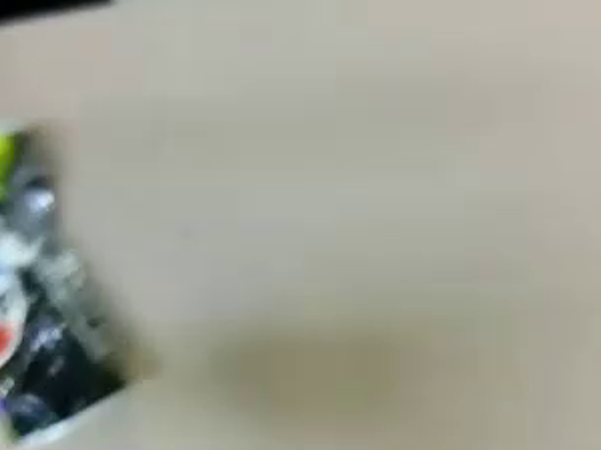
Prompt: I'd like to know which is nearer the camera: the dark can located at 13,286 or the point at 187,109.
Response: the dark can located at 13,286

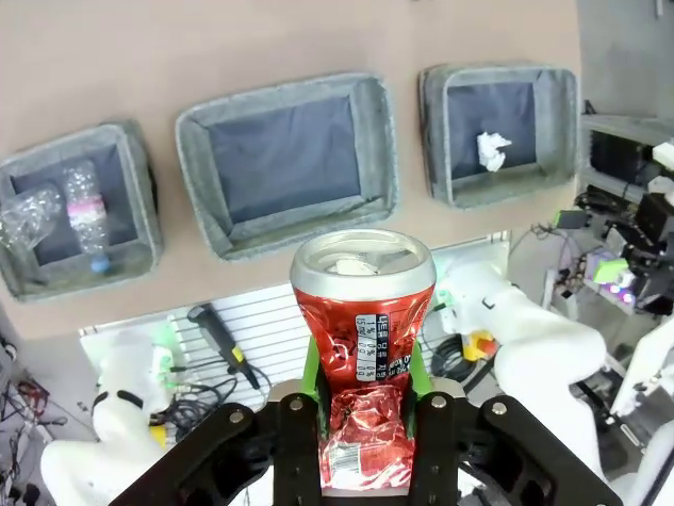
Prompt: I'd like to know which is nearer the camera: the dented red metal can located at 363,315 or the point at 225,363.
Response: the dented red metal can located at 363,315

